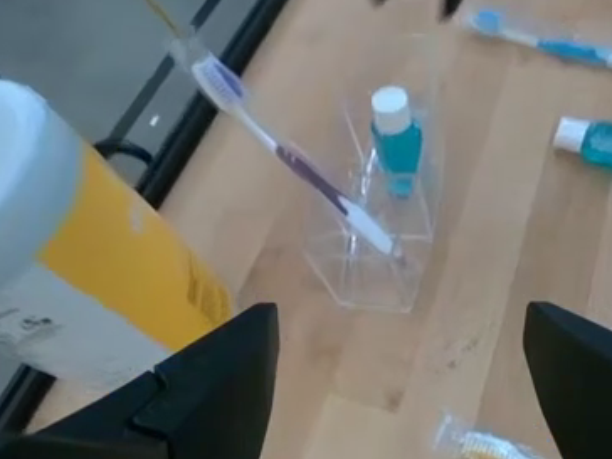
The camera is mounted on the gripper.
Input: Is the purple-handled toothbrush at (x=315, y=182) leftward or rightward of the gripper?
Output: left
Input: how far the small teal tube at (x=394, y=137) from gripper fingers
(Unit: millimetres) A rough figure will do.
Output: 254 millimeters
Input: how far is the purple-handled toothbrush at (x=315, y=182) in front of gripper along the direction its pointing
(Unit: millimetres) A rough figure will do.
Output: 226 millimeters
